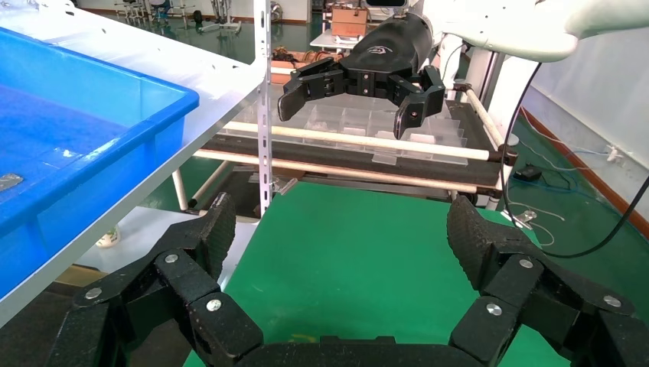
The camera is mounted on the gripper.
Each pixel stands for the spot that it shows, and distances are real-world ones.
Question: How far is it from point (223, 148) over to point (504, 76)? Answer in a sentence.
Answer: The 3D distance between point (223, 148) and point (504, 76) comes to 1.33 metres.

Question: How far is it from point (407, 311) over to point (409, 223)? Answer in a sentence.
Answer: The 3D distance between point (407, 311) and point (409, 223) comes to 0.21 metres.

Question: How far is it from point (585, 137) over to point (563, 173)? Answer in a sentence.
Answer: The 3D distance between point (585, 137) and point (563, 173) comes to 0.28 metres.

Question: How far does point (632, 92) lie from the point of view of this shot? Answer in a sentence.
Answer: The photo places point (632, 92) at a depth of 2.02 metres.

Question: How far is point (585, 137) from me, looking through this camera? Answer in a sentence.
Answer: The distance between the lens and point (585, 137) is 2.32 metres.

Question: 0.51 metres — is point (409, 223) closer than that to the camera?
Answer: no

